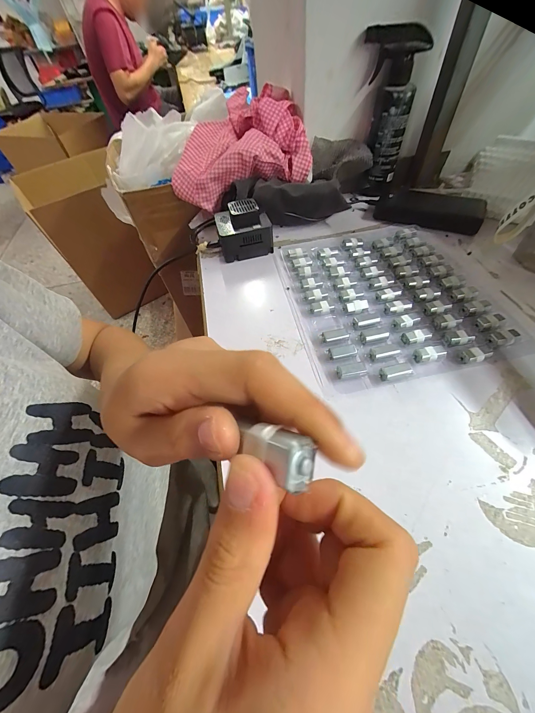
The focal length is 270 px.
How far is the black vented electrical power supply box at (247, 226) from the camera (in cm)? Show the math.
Opposite edges: (238, 200), (250, 259)
Real size ≈ 9.2 cm
Apparent size = √((250 − 238)² + (259 − 200)²) = 60 px
Distance = focal length × real size / apparent size = 270 × 9.2 / 60 = 41.4 cm
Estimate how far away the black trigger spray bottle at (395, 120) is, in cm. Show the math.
Opposite edges: (380, 24), (378, 197)
Real size ≈ 28.7 cm
Apparent size = √((380 − 378)² + (197 − 24)²) = 173 px
Distance = focal length × real size / apparent size = 270 × 28.7 / 173 = 44.8 cm
